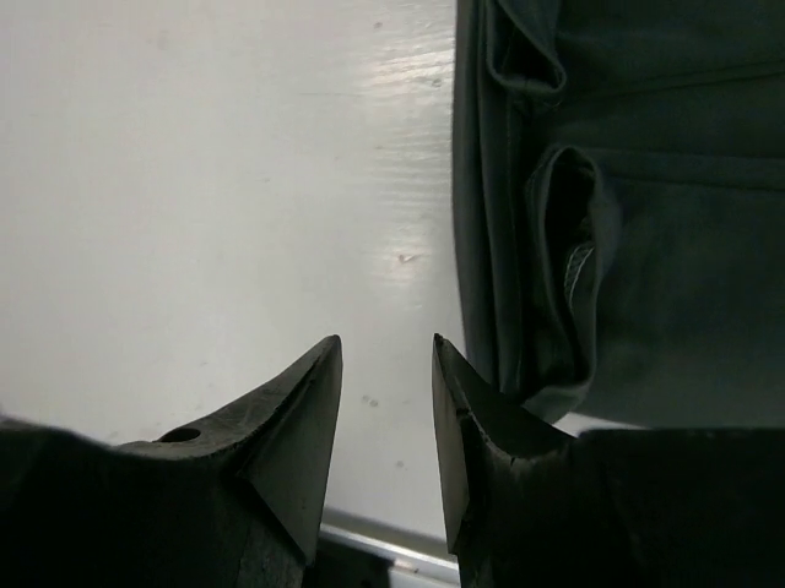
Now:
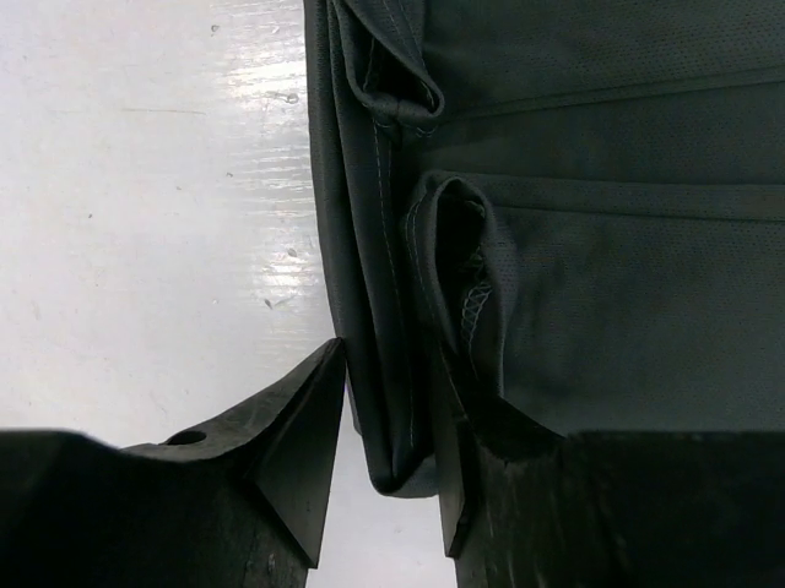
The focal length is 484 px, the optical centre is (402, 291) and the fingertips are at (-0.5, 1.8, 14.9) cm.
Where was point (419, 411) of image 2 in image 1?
[526, 351]
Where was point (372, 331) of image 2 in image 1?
[491, 280]
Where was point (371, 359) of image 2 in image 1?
[488, 305]
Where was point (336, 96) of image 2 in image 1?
[476, 78]
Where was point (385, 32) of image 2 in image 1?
[525, 20]
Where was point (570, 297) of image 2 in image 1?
[679, 264]
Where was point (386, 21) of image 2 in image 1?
[527, 11]
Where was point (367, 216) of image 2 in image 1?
[495, 181]
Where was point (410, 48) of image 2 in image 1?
[544, 33]
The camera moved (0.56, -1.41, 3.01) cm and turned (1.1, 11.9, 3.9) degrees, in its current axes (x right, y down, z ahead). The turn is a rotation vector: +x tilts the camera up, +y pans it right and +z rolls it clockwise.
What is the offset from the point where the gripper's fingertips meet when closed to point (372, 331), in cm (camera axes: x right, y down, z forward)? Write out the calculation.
In image 1: (491, 280)
Lens distortion: small
Without the rotation = (491, 280) rotated by (-1.1, -11.9, -3.9) degrees = (389, 287)
Parallax in y = 287 - 331 = -44 px
Pixels from centre = 287 - 291 = -4 px
Depth = (focal length * move down - pixels from centre * move ahead) / parallax = (484 * (-1.41) - (-4) * 3.01) / (-44) = (-682.44 - (-12.04)) / (-44) = -670.4 / (-44) = 15.2 cm
Right of the camera = (x - centre x) * depth / focal length = (372 - 402) * 15.2 / 484 = -0.9 cm
Down from the camera = (y - centre y) * depth / focal length = (331 - 291) * 15.2 / 484 = 1.3 cm
From the fingertips = (right, down, depth) - fingertips = (-0.9, 1.3, 15.2) - (-0.5, 1.8, 14.9) = (-0.4, -0.5, 0.3) cm
Between the fingers? maybe
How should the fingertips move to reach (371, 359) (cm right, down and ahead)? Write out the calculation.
In image 1: (488, 305)
Lens distortion: small
Without the rotation = (488, 305) rotated by (-1.1, -11.9, -3.9) degrees = (388, 312)
Parallax in y = 312 - 359 = -47 px
Pixels from centre = 312 - 291 = 21 px
Depth = (focal length * move down - pixels from centre * move ahead) / parallax = (484 * (-1.41) - 21 * 3.01) / (-47) = (-682.44 - 63.21) / (-47) = -745.65 / (-47) = 15.9 cm
Right of the camera = (x - centre x) * depth / focal length = (371 - 402) * 15.9 / 484 = -1.0 cm
Down from the camera = (y - centre y) * depth / focal length = (359 - 291) * 15.9 / 484 = 2.2 cm
From the fingertips = (right, down, depth) - fingertips = (-1.0, 2.2, 15.9) - (-0.5, 1.8, 14.9) = (-0.5, 0.4, 1.0) cm
Between the fingers? yes
